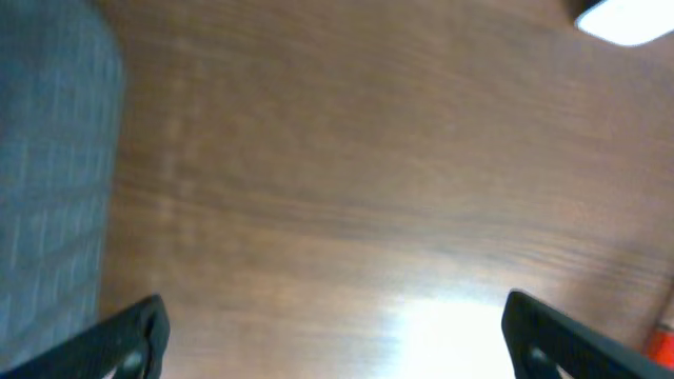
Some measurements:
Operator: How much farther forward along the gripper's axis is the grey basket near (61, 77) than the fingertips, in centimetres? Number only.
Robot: 12.9
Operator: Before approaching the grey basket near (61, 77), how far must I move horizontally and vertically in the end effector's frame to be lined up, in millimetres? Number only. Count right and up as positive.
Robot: [-157, 45]
